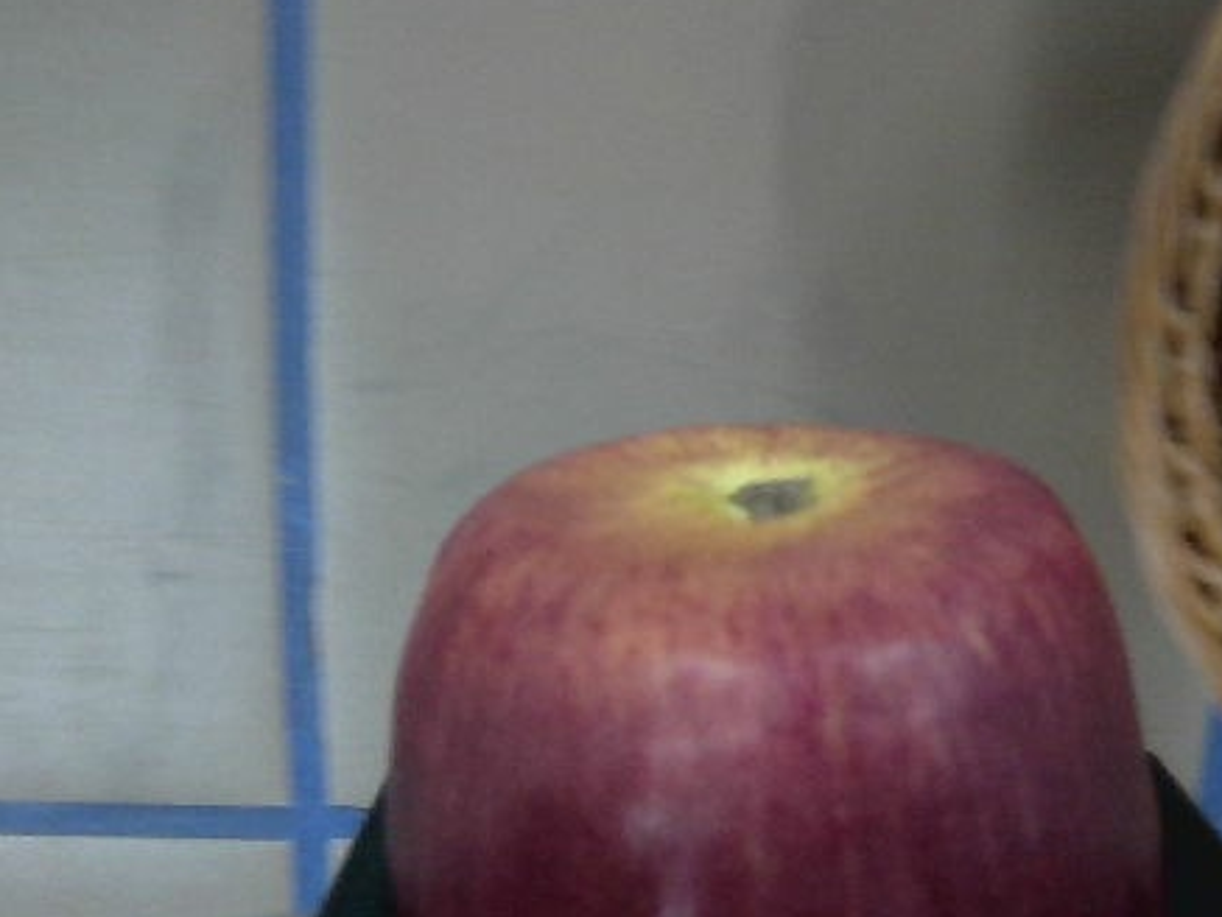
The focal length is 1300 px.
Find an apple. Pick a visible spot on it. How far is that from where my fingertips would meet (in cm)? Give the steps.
Where the fingertips would meet: pixel (768, 812), depth: about 16.0 cm
Apple: pixel (767, 717), depth: about 11.1 cm
Forward = object depth - fingertip depth = 11.1 - 16.0 = -4.9 cm
Right of the fingertips: about -0.4 cm
Down from the fingertips: about -2.6 cm
Straight-line distance = sqrt(forward^2 + right^2 + down^2) = sqrt((-4.9)^2 + (-0.4)^2 + (-2.6)^2) = 5.6 cm
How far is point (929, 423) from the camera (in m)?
0.31
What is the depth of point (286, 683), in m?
0.33
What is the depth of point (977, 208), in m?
0.30
